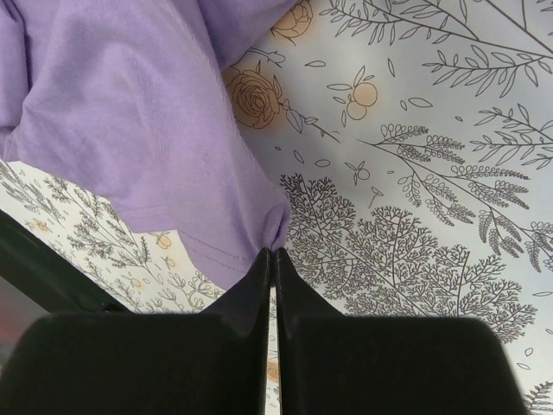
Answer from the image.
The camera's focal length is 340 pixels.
Query: Along the viewing direction, how far away is pixel <283, 48> (millimeters)? Roughly is fine.
Result: 142
Query: Along the viewing direction, how far away is pixel <397, 61> (millimeters)? Roughly is fine.
Result: 130
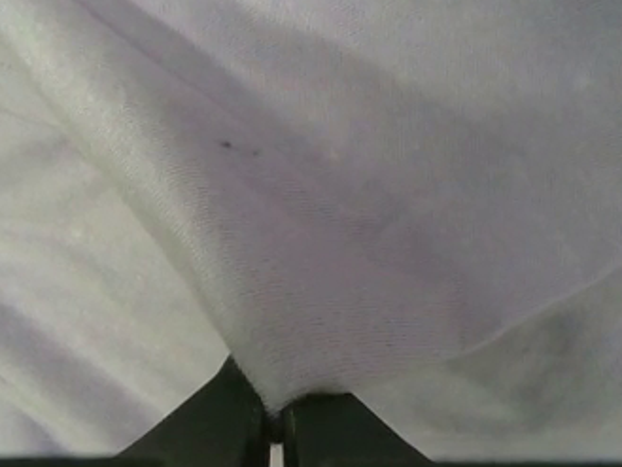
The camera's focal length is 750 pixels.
Query: Along the viewing direction, how far away is pixel <607, 375> (millimeters)? Roughly is fine.
Result: 156
Query: Along the viewing direction, how far away is pixel <318, 84> (millimeters)? Roughly is fine.
Result: 148
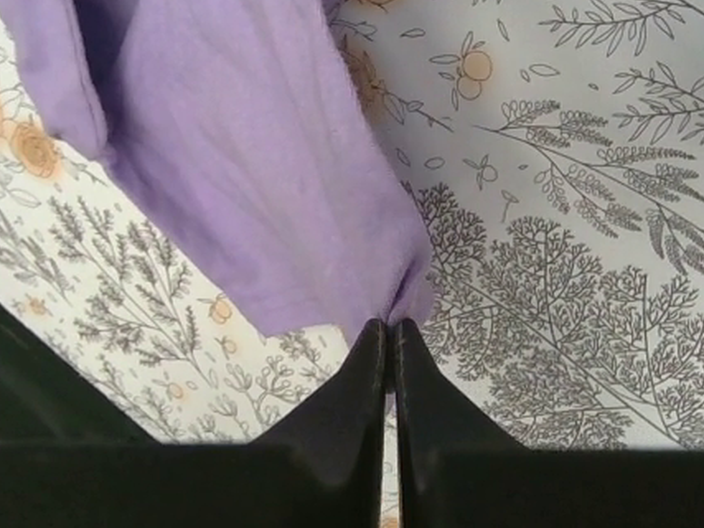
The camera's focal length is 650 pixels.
Query: Along the viewing direction, how far away is pixel <444, 188> (millimeters)? Roughly is fine.
Result: 232
Query: Along the viewing direction, how far away is pixel <256, 378> (millimeters)? Roughly is fine.
Result: 318
